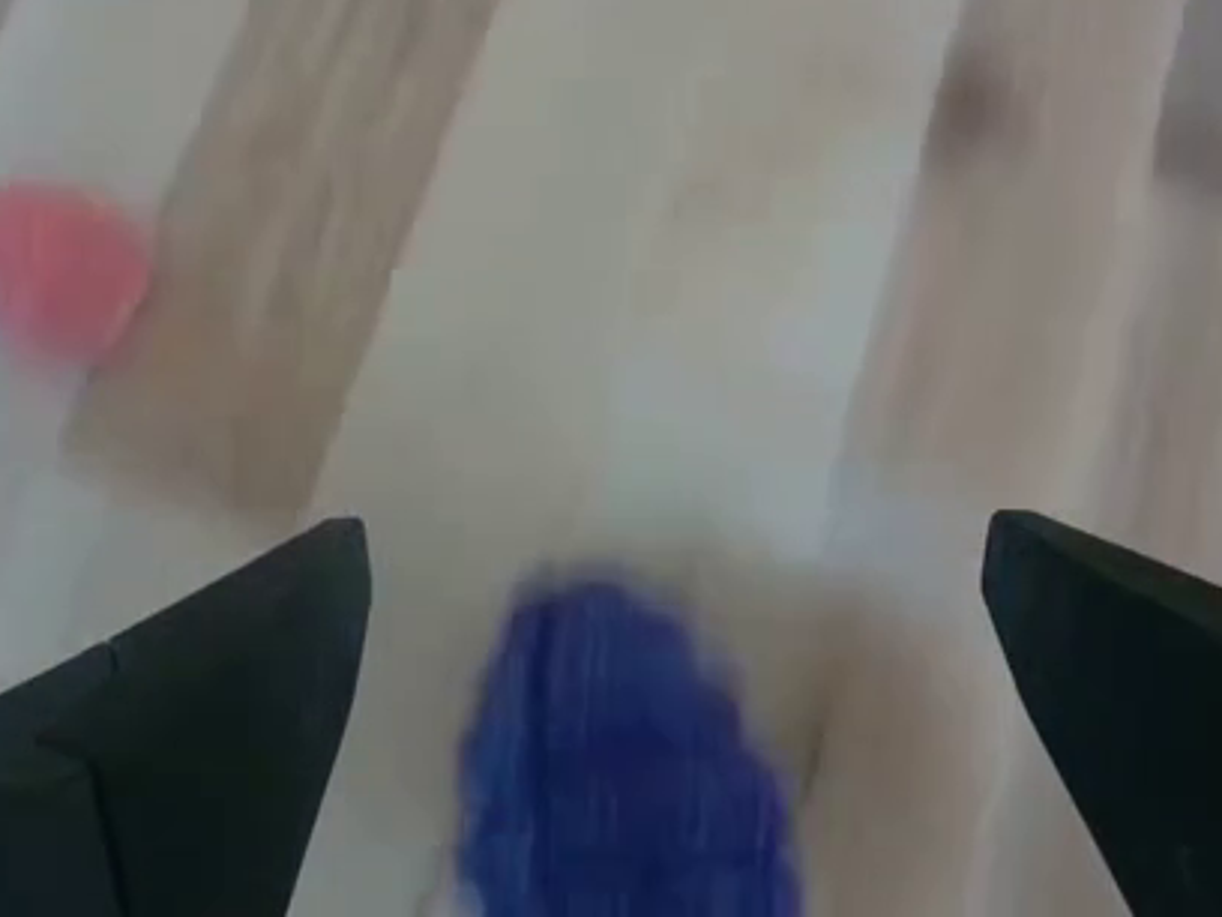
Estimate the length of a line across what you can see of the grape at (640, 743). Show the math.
Real size: about 4.9 cm
Edge pixels: (462, 743), (753, 743)
Size in the image = 753 - 462 = 291 px
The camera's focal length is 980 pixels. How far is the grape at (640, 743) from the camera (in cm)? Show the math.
Depth = focal length * real size / size in the image = 980 * 4.9 / 291 = 16.5 cm
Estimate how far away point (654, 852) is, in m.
0.155
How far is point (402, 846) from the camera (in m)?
0.161
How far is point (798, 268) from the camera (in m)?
0.181
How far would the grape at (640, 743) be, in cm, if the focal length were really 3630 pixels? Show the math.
Depth = focal length * real size / size in the image = 3630 * 4.9 / 291 = 61.1 cm
